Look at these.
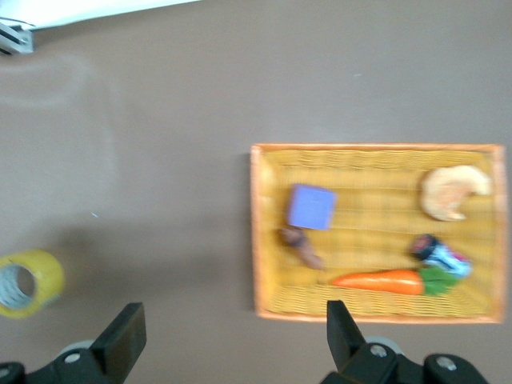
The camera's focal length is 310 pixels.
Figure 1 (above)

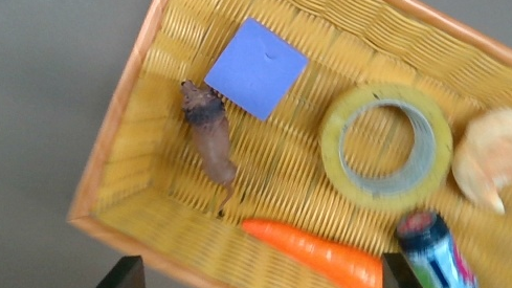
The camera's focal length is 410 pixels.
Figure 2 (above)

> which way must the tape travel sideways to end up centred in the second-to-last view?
right
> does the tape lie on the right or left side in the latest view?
right
